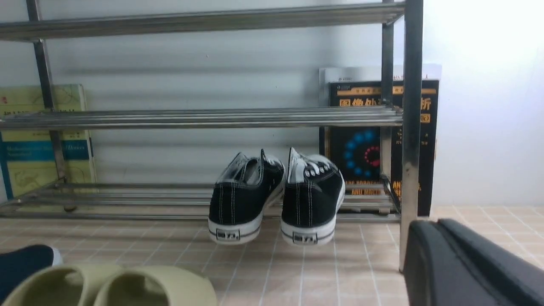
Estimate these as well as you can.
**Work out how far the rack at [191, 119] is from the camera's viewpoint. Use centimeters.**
63.5 cm

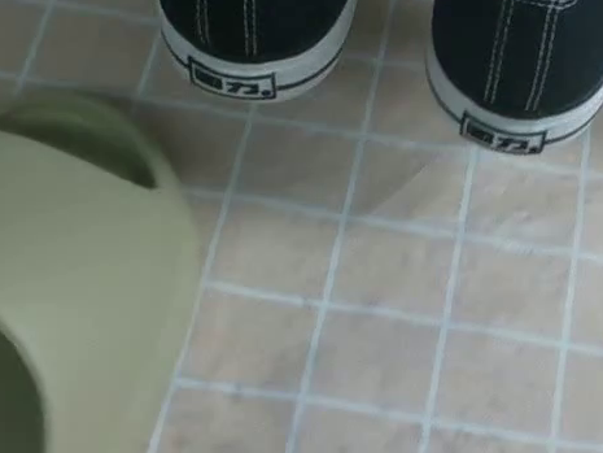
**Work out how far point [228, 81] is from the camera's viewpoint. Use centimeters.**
41.4 cm

